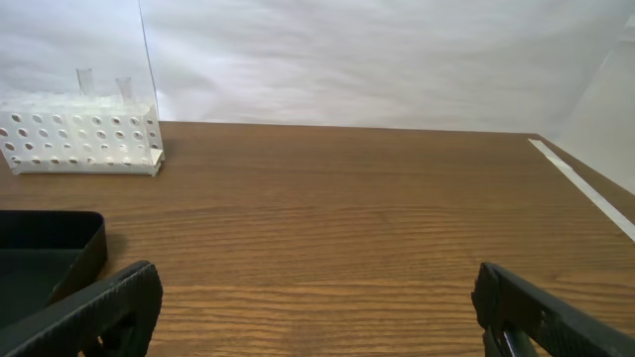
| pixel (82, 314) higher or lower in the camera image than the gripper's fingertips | lower |
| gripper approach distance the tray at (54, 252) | 137 mm |
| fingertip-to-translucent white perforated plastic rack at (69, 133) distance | 445 mm |
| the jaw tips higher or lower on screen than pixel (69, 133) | lower |
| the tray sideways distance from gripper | 266 mm to the left |
